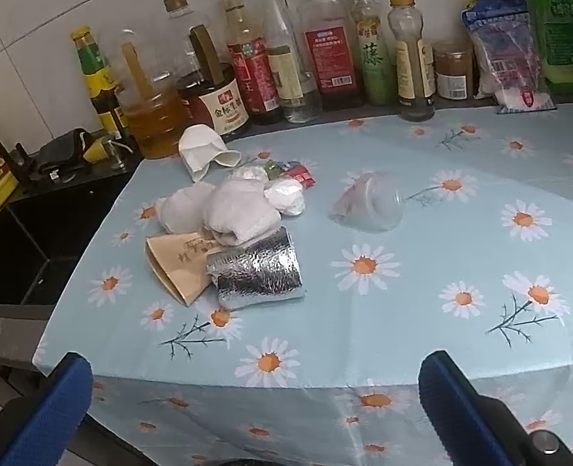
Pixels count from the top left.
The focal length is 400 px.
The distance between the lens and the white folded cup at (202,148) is 58.1 centimeters.
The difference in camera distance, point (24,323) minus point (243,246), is 7.7 centimeters.
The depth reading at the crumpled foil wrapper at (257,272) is 35.9 centimeters.
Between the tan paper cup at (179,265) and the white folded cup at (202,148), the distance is 23.7 centimeters.
